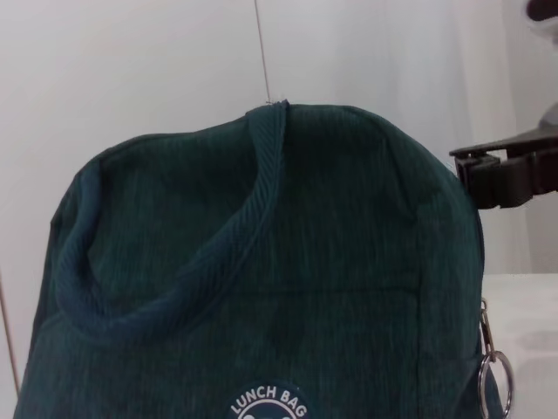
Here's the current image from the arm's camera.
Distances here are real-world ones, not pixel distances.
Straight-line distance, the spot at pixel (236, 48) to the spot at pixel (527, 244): 115.8 cm.
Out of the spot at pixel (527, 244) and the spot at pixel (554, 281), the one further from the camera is the spot at pixel (527, 244).
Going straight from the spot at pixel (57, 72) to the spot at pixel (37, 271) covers 17.7 cm.
